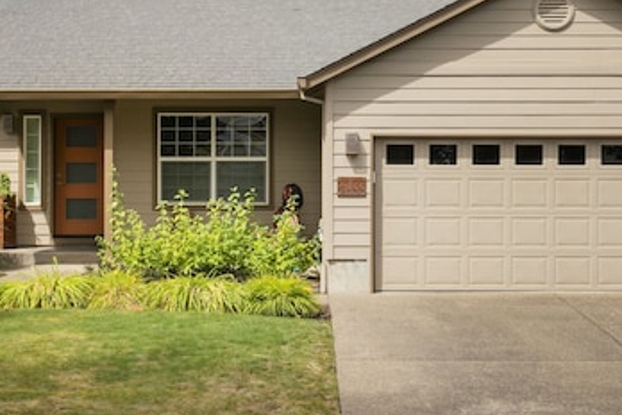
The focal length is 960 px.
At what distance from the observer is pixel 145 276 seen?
13036mm

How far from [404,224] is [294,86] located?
3888mm

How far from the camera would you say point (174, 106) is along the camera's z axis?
17.0m

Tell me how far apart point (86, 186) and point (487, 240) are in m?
7.91

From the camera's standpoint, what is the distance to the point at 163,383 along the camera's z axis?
7.94m

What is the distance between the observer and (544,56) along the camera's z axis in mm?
12998

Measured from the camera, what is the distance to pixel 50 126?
17.4m

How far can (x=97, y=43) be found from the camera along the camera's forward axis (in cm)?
1719

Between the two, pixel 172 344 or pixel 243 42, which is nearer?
pixel 172 344

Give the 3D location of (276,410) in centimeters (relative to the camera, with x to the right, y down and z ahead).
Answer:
(-26, 151, 721)

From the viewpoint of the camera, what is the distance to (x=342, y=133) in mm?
12945

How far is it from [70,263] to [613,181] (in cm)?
850

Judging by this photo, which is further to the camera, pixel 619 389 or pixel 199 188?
pixel 199 188

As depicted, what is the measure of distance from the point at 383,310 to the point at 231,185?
19.8 ft

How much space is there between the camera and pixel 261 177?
17059mm

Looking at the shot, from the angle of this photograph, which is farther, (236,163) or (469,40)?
(236,163)

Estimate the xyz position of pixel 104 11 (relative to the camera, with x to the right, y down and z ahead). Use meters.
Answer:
(-4.02, -3.81, 18.44)

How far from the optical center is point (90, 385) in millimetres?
7889

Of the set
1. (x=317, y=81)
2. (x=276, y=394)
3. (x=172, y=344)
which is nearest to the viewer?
(x=276, y=394)

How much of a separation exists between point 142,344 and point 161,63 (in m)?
8.14

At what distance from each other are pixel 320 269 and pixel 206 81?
4.40 m

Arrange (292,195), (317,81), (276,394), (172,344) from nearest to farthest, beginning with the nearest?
(276,394)
(172,344)
(317,81)
(292,195)

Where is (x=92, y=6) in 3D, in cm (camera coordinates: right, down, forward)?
(-431, -396, 1864)
